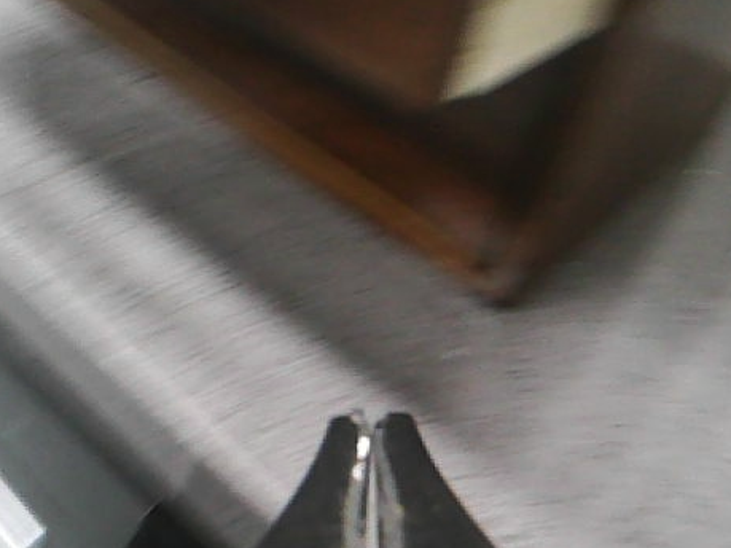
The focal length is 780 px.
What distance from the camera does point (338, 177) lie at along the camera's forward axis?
33.4 centimetres

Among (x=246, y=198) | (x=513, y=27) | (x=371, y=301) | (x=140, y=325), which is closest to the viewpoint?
(x=513, y=27)

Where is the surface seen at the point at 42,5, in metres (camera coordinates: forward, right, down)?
(0.438, -0.181, -0.150)

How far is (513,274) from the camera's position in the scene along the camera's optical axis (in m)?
0.295

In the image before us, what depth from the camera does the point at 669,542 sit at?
0.244m

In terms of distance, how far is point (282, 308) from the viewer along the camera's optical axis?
0.296 metres

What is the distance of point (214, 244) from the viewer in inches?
12.47

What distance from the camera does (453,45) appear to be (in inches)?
7.17

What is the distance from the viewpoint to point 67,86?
0.383 metres

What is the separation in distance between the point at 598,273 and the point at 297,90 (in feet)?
0.502

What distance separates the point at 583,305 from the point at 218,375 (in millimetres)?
153

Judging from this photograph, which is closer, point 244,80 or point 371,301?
point 371,301

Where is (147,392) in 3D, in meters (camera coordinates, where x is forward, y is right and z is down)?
(0.259, -0.072, 0.039)

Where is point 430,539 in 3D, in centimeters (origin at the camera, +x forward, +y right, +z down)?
(8.0, 0.7, 2.7)

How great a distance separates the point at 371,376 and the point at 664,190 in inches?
8.57

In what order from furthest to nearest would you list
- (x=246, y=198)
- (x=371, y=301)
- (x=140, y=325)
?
(x=246, y=198) > (x=371, y=301) > (x=140, y=325)

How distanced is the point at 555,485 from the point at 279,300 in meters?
0.120

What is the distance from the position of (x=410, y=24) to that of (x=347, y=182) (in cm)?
14.7

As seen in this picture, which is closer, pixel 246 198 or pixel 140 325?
pixel 140 325

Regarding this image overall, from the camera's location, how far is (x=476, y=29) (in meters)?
0.181

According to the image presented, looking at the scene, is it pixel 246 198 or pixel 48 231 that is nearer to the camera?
pixel 48 231

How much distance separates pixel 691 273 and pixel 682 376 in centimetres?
7.2

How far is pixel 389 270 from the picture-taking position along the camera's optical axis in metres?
0.321
